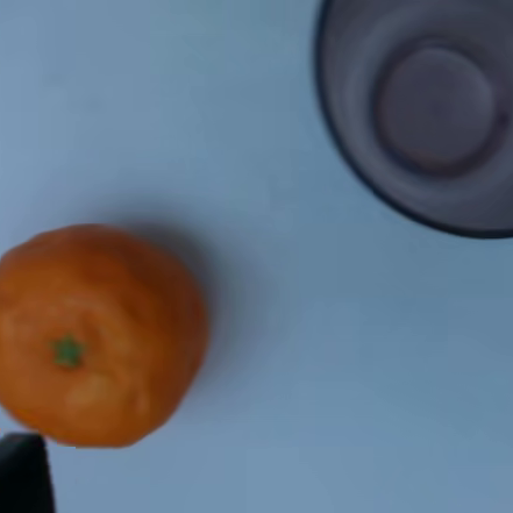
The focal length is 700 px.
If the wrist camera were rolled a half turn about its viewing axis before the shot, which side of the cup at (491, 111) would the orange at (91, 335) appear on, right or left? right
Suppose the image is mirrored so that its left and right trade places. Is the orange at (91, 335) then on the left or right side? right
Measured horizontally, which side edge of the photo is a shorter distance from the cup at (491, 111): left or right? right
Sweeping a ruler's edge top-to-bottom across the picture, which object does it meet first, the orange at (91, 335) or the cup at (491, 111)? the cup
